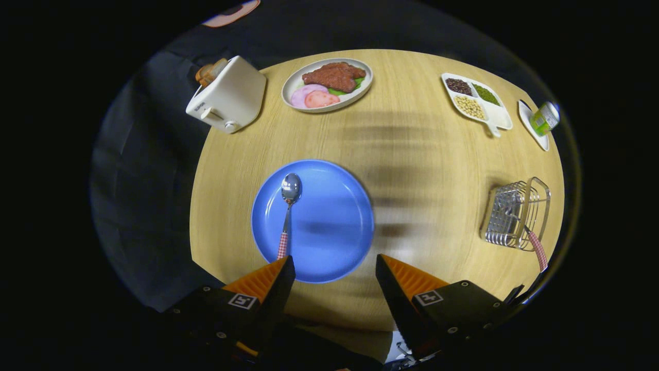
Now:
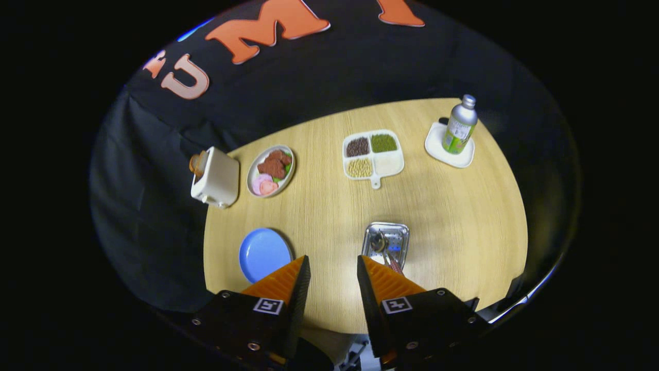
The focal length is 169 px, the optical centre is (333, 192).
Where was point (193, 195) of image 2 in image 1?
[189, 109]
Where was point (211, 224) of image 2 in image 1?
[209, 153]
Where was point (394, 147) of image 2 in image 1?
[497, 103]
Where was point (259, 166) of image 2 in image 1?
[306, 75]
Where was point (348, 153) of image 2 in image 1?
[450, 88]
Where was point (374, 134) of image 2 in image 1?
[473, 83]
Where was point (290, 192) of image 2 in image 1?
[362, 110]
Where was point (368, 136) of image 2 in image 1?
[468, 82]
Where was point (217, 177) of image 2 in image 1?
[234, 86]
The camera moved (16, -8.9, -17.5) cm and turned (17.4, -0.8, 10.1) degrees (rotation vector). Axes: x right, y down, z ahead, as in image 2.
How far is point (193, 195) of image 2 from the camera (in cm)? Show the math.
Same point in image 1: (189, 109)
Lens distortion: too large to triangulate
Estimated depth ≈ 43.5 cm
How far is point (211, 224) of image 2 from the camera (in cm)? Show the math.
Same point in image 1: (209, 153)
Lens distortion: too large to triangulate
Estimated depth ≈ 57.5 cm
